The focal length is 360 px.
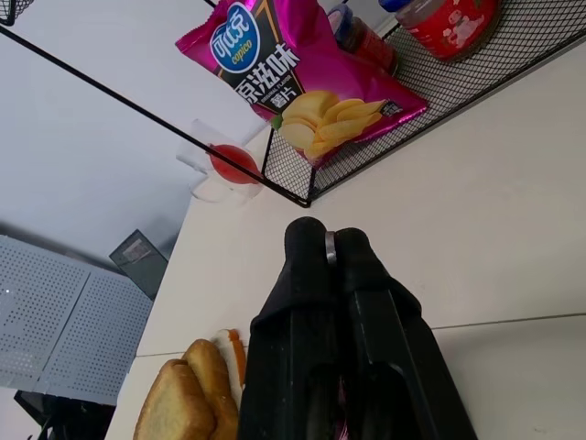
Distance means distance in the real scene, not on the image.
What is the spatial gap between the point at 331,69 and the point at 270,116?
74 millimetres

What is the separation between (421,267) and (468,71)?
16.7cm

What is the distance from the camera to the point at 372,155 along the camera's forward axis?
0.335 metres

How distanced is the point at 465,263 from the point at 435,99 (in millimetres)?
155

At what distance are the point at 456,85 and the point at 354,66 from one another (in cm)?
8.4

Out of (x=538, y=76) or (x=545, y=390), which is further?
(x=538, y=76)

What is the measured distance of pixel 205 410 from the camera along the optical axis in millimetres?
309

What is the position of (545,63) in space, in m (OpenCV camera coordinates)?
(0.170, -0.103, 0.233)

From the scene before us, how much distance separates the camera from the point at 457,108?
272 millimetres

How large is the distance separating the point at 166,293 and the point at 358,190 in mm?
500

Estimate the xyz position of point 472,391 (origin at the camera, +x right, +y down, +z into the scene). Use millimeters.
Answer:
(95, 87, 182)

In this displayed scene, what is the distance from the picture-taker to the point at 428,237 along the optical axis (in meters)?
0.249

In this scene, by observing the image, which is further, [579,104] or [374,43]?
[374,43]

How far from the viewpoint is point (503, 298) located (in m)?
0.190

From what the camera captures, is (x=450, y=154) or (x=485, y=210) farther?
(x=450, y=154)

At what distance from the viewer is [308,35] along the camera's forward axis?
275 millimetres

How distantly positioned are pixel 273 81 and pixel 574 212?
0.747 ft

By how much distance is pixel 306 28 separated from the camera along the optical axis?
0.900ft

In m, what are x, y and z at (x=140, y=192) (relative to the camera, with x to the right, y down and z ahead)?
(-0.391, -0.077, 0.956)

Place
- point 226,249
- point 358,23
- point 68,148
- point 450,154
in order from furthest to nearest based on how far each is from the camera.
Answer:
point 68,148 > point 226,249 > point 358,23 > point 450,154

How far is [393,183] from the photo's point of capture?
303 millimetres

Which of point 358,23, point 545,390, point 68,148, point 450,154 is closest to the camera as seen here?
point 545,390

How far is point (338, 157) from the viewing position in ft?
1.274
